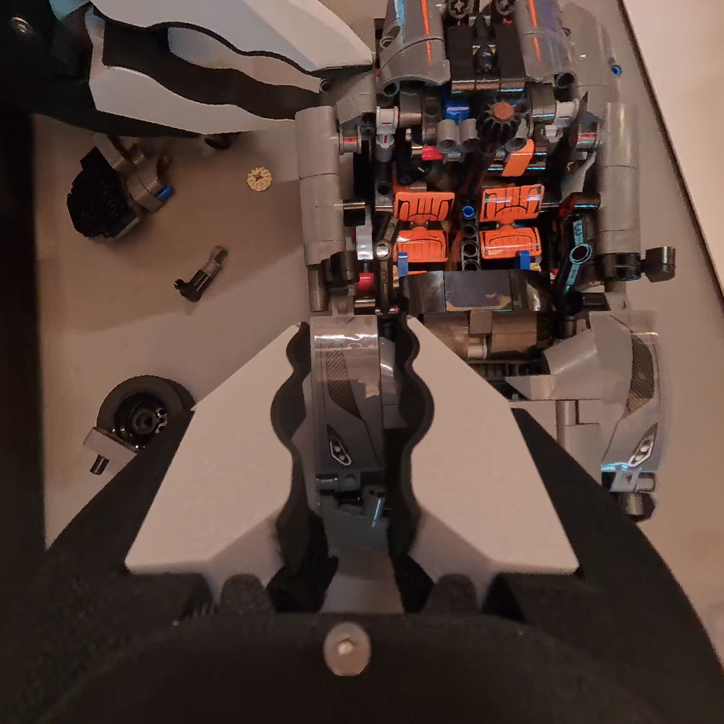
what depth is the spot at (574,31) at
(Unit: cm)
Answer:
15.5cm.
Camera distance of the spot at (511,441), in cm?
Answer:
8.6cm.
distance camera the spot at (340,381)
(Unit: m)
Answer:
0.141m.
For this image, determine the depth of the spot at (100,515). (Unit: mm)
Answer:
67mm.
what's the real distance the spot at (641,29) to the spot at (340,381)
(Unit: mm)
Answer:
233mm.
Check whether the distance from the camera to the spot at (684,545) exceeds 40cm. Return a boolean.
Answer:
False
